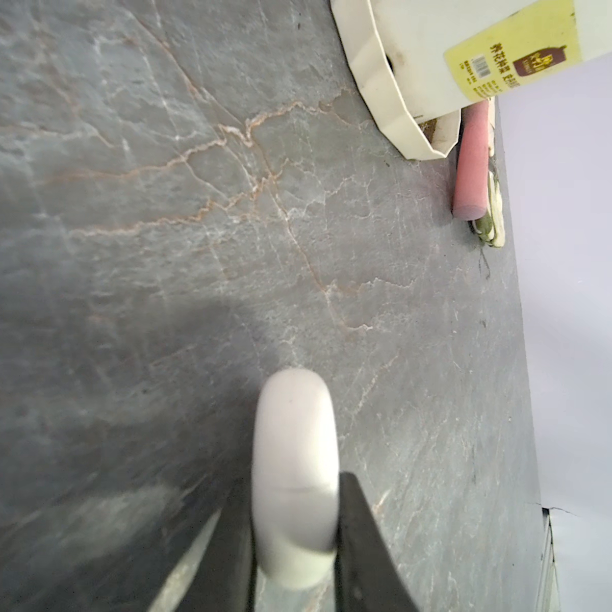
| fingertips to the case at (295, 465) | 2.5 centimetres. |
